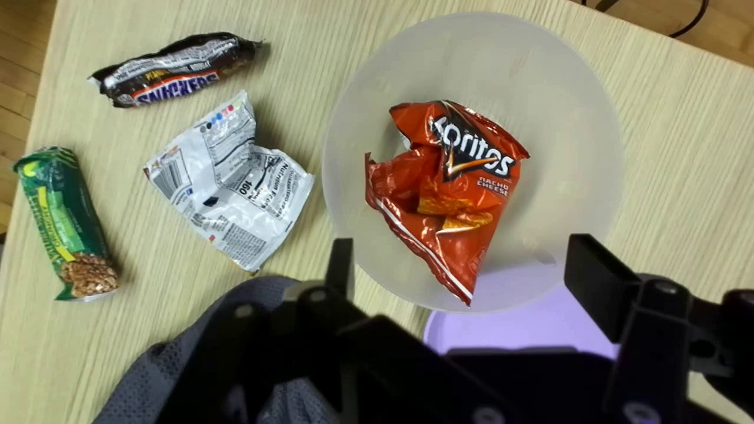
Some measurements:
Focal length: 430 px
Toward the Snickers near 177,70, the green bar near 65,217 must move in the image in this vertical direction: up.
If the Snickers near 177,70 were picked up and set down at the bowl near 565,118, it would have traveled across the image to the right.
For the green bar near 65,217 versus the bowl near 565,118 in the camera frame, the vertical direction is down.
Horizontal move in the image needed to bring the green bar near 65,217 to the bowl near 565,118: right.
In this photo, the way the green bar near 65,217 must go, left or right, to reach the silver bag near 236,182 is right.
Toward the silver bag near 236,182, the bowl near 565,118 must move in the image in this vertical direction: down.
